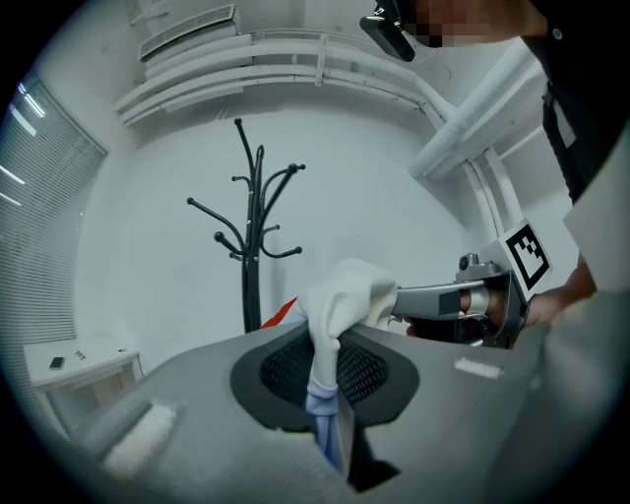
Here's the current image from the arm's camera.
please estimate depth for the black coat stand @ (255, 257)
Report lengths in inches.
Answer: About 14.4 in from the camera.
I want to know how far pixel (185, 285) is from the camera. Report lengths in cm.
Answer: I'd say 67.1 cm.
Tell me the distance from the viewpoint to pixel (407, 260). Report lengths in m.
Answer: Pixel (407, 260) sits about 0.848 m away.
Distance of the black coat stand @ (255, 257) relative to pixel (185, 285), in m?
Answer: Straight line: 0.694 m.
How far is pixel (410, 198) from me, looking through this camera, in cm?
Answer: It's 95.3 cm away.
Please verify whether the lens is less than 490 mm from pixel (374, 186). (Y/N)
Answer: N
